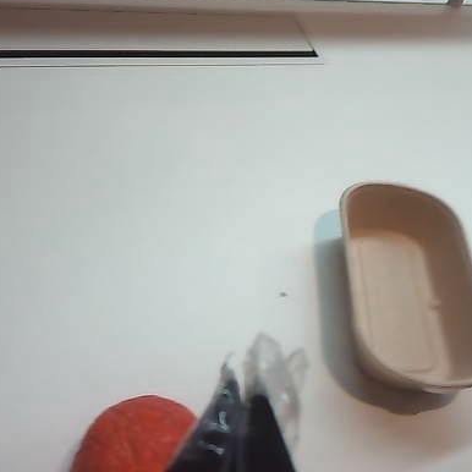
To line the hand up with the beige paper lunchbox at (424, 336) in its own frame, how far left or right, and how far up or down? right 11.1 cm, down 24.9 cm
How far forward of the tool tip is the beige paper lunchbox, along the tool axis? 26.8 cm
